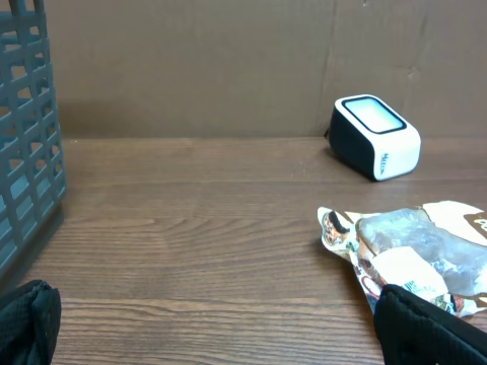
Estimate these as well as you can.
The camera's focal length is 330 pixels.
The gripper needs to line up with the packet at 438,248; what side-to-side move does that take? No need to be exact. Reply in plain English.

The side-to-side move that centers the gripper on the packet at 438,248 is 8 in right.

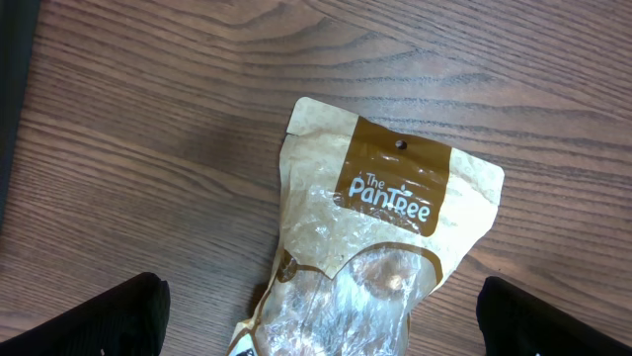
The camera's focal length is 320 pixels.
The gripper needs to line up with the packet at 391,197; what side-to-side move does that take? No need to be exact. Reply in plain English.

The side-to-side move that centers the gripper on the packet at 391,197 is 2 in right.

